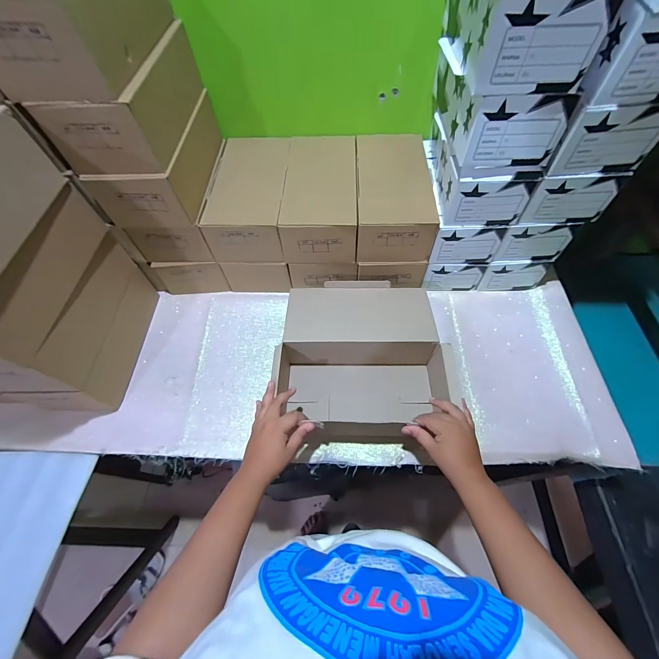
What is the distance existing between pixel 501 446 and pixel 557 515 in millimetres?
661

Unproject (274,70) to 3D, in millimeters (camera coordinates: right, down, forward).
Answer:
(-107, -501, 614)

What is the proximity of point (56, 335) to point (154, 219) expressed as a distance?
23.6 centimetres

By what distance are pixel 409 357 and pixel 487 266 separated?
9.52 inches

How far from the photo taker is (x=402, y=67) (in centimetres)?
58.6

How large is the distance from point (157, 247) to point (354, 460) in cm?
55.0

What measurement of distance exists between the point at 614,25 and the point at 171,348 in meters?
0.814

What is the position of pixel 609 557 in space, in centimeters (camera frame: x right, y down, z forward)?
(51.5, 41.9, 58.4)

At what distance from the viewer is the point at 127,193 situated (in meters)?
0.498

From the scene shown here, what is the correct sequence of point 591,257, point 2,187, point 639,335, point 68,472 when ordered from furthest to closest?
point 591,257 → point 639,335 → point 68,472 → point 2,187

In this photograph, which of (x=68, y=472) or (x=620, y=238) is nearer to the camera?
(x=68, y=472)

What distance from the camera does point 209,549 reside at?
0.370m

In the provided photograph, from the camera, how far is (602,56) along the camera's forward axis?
36.8 cm

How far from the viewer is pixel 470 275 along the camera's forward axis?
26.08 inches

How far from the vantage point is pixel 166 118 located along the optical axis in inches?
18.90

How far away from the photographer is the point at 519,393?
591 mm

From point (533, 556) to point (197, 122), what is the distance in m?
0.808

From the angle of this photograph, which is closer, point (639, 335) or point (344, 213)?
point (344, 213)

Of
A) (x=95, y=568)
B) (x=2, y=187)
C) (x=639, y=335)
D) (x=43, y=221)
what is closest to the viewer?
(x=2, y=187)

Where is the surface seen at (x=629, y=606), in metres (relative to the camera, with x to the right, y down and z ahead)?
(0.509, 0.470, 0.538)

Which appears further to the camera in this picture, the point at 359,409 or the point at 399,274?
the point at 399,274

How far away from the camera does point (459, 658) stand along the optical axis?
166mm

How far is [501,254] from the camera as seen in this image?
1.990ft
